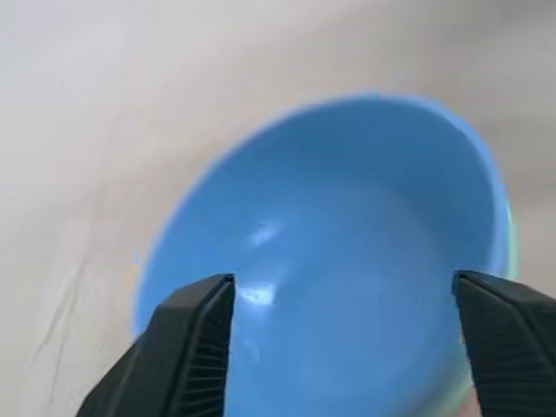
- more distant of the spot at column 222, row 348 / the spot at column 263, row 236: the spot at column 263, row 236
- depth at the spot at column 135, row 109: 43.3 cm
- the spot at column 550, row 319 depth (from camera): 6.9 cm
- depth reading for the spot at column 507, row 326: 7.5 cm
- d(the spot at column 263, row 236, the spot at column 135, row 109): 26.2 cm
- measured depth of the spot at column 226, row 252: 21.4 cm
- the spot at column 507, row 326–the spot at column 226, row 252 distance: 15.1 cm
- viewer distance to the spot at column 427, row 105: 16.9 cm
